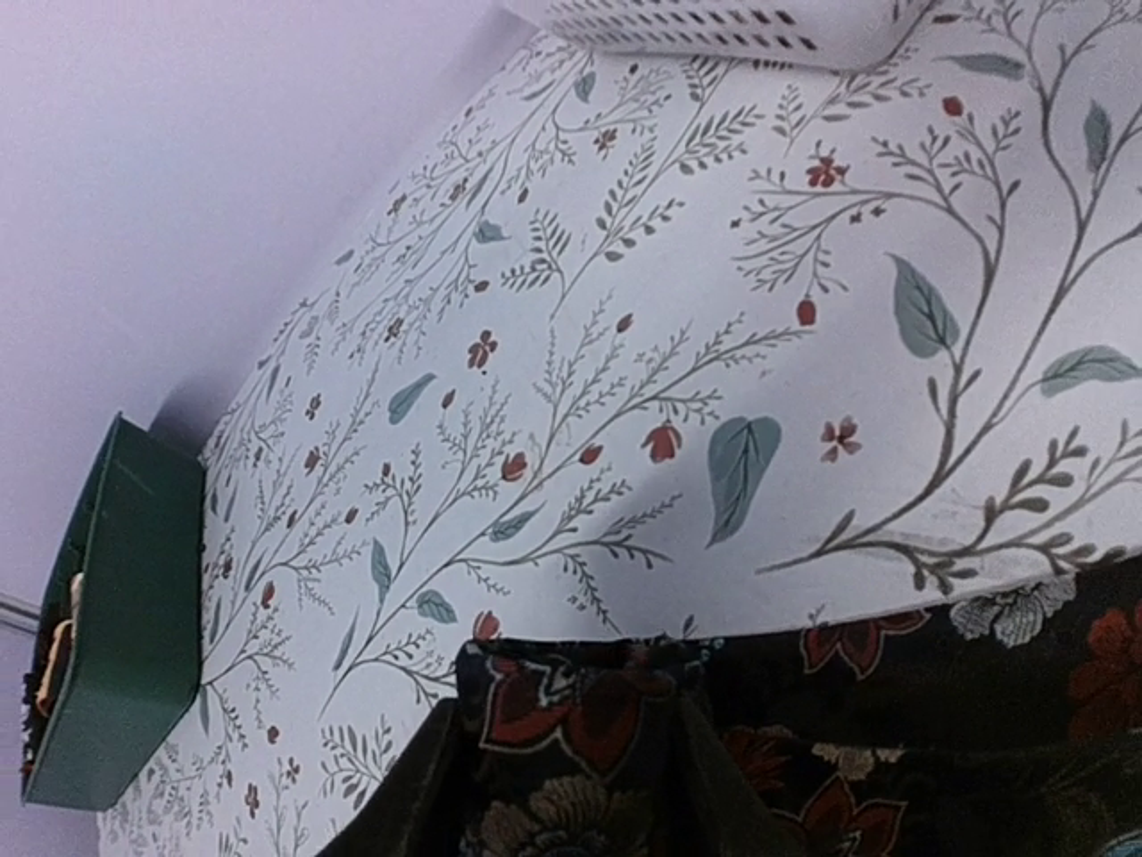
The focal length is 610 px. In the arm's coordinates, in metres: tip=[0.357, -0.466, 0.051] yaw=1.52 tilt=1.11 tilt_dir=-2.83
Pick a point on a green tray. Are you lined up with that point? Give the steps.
Green tray: pixel (132, 536)
Where the gripper would land if lowered vertically: (687, 730)
Gap right in the image ~ -0.347 m
Gap up in the image ~ 0.098 m
Image right, in the arm's axes = (cos(yaw), sin(yaw)) = (cos(1.52), sin(1.52)) = (0.051, 0.999)
Image up, in the arm's axes = (-sin(yaw), cos(yaw)) = (-0.999, 0.051)
Move = gap right * image right + gap up * image up = -0.347 * (0.051, 0.999) + 0.098 * (-0.999, 0.051) = (-0.116, -0.342) m
Goal = tip + move = (0.357, -0.466) + (-0.116, -0.342) = (0.241, -0.808) m
Length of the move = sqrt((-0.116)**2 + (-0.342)**2) = 0.361 m
Lined up (within 0.02 m)? 0.361 >= 0.02, so no
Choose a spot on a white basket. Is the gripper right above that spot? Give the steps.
White basket: pixel (830, 34)
Where the gripper would land if lowered vertically: (687, 730)
Gap right in the image ~ 0.089 m
Gap up in the image ~ 0.172 m
Image right, in the arm's axes = (cos(yaw), sin(yaw)) = (cos(1.52), sin(1.52)) = (0.051, 0.999)
Image up, in the arm's axes = (-sin(yaw), cos(yaw)) = (-0.999, 0.051)
Move = gap right * image right + gap up * image up = 0.089 * (0.051, 0.999) + 0.172 * (-0.999, 0.051) = (-0.167, 0.098) m
Goal = tip + move = (0.357, -0.466) + (-0.167, 0.098) = (0.190, -0.368) m
Length of the move = sqrt((-0.167)**2 + 0.098**2) = 0.194 m
Lined up (within 0.02 m)? 0.194 >= 0.02, so no
